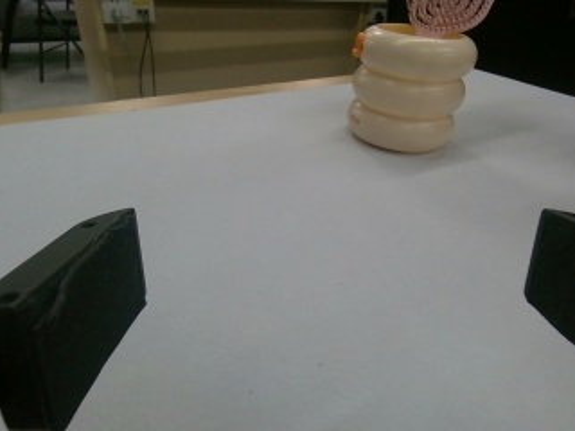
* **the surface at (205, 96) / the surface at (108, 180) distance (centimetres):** 25.1
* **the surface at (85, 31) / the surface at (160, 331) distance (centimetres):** 177.1
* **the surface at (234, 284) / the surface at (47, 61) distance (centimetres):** 361.0
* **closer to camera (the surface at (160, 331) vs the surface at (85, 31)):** surface at (160, 331)
